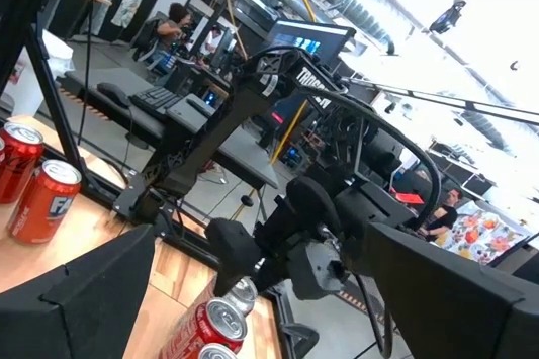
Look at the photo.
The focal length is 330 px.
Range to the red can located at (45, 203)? Around 45.5cm
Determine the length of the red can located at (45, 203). Around 12.8cm
